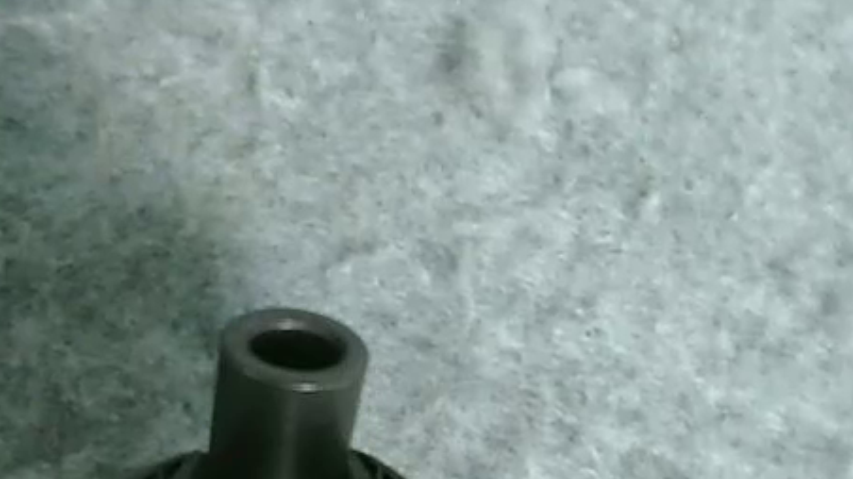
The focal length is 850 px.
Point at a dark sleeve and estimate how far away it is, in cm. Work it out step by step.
Pixel: (289, 430)
Endpoints: (210, 444), (348, 461)
Apparent span = √((348 - 210)² + (461 - 444)²) = 139 px
Actual span ≈ 1.9 cm
Depth = focal length × actual span / apparent span = 850 × 1.9 / 139 = 11.6 cm
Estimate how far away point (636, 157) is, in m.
0.181
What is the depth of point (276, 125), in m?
0.168
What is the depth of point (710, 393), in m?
0.171
